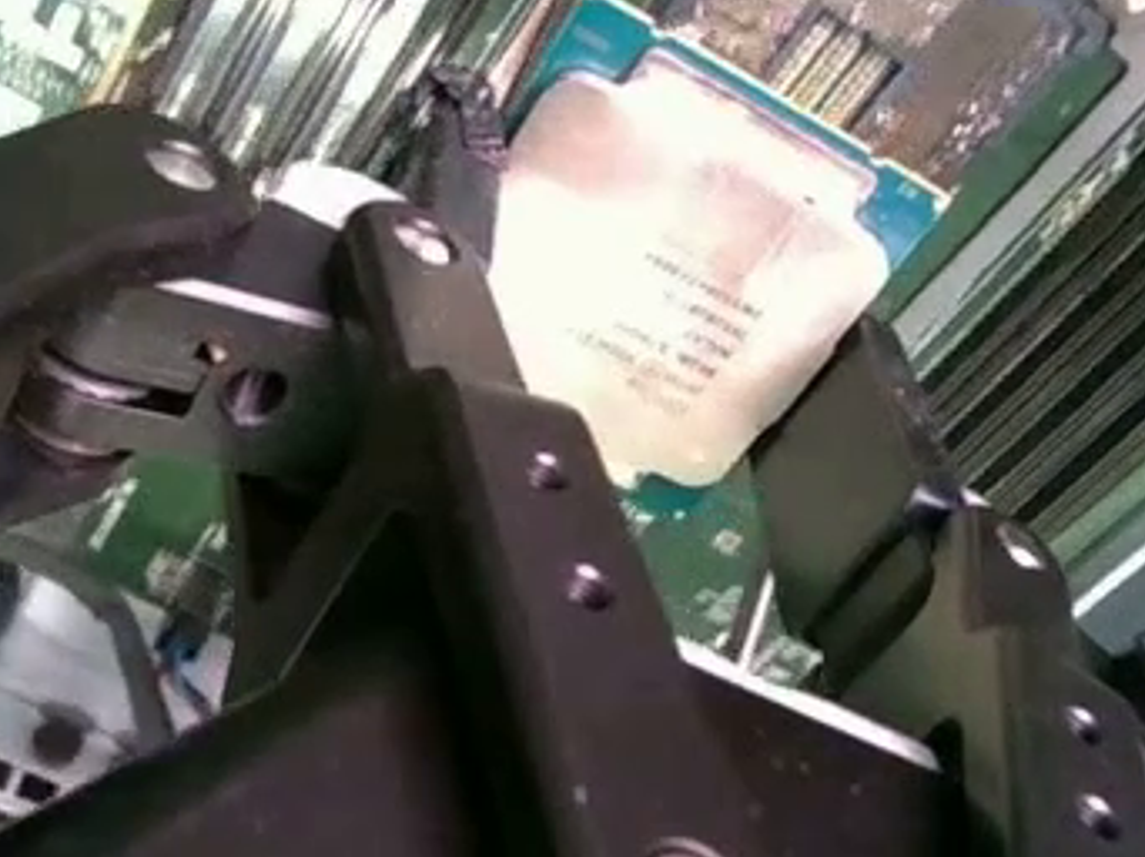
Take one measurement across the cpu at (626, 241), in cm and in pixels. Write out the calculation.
Physical size ≈ 4.4 cm
Edges: (504, 168), (823, 360)
Size in the image = √((823 − 504)² + (360 − 168)²) = 372 px
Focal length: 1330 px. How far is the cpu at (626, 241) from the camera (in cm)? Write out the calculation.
Depth = focal length × physical size / size in the image = 1330 × 4.4 / 372 = 15.7 cm
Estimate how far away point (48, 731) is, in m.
0.279
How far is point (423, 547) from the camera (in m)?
0.086
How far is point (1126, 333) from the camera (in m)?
0.200
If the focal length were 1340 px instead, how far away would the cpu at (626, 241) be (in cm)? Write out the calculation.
Depth = focal length × physical size / size in the image = 1340 × 4.4 / 372 = 15.8 cm
